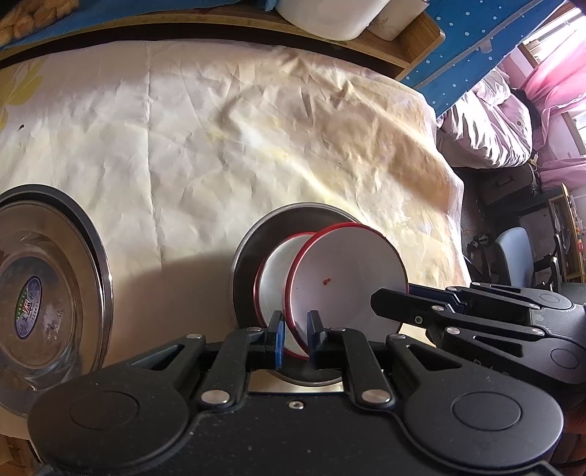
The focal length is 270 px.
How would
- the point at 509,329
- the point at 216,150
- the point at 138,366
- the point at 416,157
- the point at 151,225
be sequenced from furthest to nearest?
the point at 416,157
the point at 216,150
the point at 151,225
the point at 509,329
the point at 138,366

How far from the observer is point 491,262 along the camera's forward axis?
134.1cm

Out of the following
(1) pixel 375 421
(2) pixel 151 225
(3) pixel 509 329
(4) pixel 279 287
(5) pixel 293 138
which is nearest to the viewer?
(1) pixel 375 421

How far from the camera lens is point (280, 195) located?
0.238 m

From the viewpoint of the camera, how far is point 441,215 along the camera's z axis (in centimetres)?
33.2

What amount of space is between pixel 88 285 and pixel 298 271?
0.142m

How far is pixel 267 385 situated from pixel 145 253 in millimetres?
138

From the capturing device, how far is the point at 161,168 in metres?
0.201

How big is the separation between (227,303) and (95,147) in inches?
7.05

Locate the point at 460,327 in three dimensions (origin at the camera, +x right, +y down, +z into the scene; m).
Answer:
(0.088, 0.040, 0.124)

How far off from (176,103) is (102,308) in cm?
18.8

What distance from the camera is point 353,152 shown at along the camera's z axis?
28.2 centimetres

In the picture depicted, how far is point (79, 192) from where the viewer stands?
16.8 cm

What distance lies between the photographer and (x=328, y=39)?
0.803 ft

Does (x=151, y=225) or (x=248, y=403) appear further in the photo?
(x=151, y=225)

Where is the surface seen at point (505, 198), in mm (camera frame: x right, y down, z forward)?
(1491, -381, 1507)

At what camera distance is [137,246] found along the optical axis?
184 millimetres

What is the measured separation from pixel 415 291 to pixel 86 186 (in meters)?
0.266

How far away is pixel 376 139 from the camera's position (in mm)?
291

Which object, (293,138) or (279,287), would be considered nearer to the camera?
(279,287)

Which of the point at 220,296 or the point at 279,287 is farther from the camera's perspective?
the point at 220,296

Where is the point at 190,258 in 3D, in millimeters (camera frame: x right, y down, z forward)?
(-80, 5, 199)

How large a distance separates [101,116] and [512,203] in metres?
2.179
